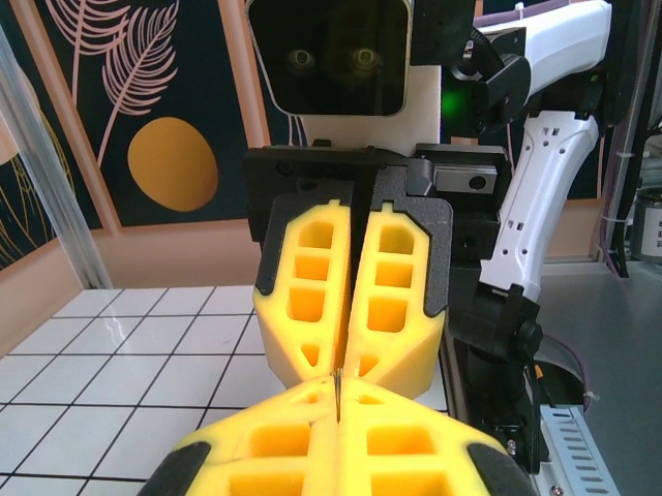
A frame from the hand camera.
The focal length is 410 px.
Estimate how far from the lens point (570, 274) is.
689 millimeters
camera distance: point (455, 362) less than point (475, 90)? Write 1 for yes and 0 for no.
0
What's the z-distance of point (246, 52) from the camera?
657 millimeters
